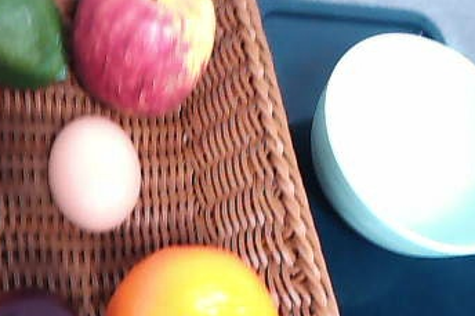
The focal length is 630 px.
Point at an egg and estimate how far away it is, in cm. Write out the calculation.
Location: (93, 156)
Edge pixels: (94, 116), (94, 231)
Apparent size = 231 - 116 = 115 px
Actual size ≈ 5.6 cm
Distance from the camera = focal length · actual size / apparent size = 630 · 5.6 / 115 = 30.7 cm
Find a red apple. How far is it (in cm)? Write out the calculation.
Location: (145, 15)
Edge pixels: (76, 11), (208, 61)
Apparent size = √((208 - 76)² + (61 - 11)²) = 141 px
Actual size ≈ 6.8 cm
Distance from the camera = focal length · actual size / apparent size = 630 · 6.8 / 141 = 30.4 cm
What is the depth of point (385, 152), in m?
0.411
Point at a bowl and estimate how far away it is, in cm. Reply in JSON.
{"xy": [421, 152], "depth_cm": 41.5}
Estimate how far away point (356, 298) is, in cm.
37.2
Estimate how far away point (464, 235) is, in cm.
36.2
